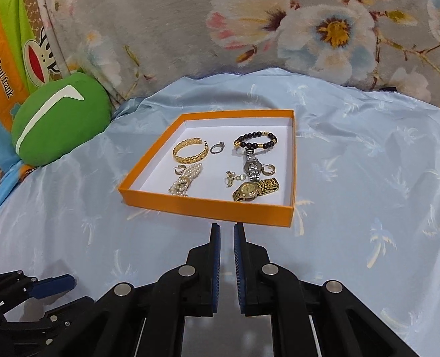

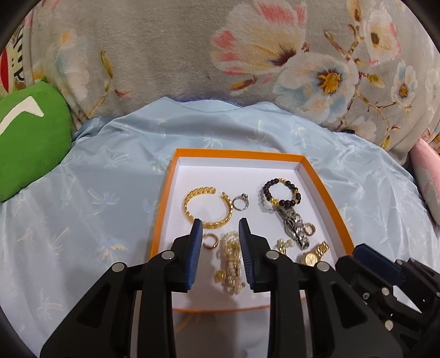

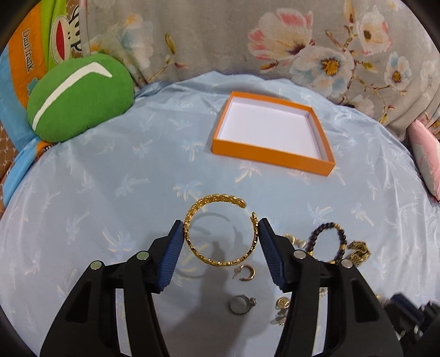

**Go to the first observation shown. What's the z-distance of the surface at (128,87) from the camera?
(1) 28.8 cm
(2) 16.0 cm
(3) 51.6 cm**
3

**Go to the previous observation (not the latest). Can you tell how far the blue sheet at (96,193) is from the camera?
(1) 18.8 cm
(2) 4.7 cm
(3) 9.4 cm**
1

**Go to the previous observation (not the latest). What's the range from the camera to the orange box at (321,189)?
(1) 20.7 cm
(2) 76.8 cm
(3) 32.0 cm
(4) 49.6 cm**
1

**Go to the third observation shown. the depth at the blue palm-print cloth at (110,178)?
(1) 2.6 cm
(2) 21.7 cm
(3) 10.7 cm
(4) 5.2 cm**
2

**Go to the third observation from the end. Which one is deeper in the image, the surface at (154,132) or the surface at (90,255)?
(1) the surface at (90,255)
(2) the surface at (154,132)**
2

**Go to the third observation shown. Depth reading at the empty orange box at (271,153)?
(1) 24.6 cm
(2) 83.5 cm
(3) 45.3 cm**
1

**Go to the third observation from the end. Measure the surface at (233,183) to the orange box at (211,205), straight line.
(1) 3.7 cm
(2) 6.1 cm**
2

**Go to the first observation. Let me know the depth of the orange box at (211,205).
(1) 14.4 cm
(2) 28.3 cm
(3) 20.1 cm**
3

